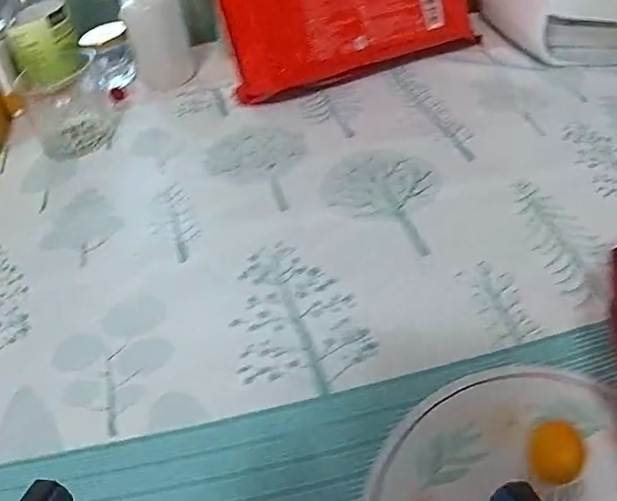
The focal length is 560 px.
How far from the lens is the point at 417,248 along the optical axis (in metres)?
0.39

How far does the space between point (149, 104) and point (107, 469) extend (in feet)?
1.30

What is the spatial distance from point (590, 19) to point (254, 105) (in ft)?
1.24

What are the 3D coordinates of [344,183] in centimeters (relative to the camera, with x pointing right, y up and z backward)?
(2.8, 5.3, -44.4)

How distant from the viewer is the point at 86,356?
0.34m

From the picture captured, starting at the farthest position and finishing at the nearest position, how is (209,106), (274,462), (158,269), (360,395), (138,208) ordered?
(209,106), (138,208), (158,269), (360,395), (274,462)

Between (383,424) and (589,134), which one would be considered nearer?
(383,424)

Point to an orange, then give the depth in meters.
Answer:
[555,451], 0.252 meters

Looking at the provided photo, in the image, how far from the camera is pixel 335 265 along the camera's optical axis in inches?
15.07

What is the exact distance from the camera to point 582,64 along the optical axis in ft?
1.93

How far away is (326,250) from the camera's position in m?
0.39

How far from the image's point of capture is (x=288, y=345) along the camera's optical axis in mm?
338

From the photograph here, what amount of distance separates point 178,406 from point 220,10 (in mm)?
359

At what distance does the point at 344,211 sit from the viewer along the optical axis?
42.0 centimetres

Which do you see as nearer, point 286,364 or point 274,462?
point 274,462

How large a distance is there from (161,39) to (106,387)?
38.3cm

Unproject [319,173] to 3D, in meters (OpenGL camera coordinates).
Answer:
(0.009, 0.063, -0.454)

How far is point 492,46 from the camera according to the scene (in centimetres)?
61.9
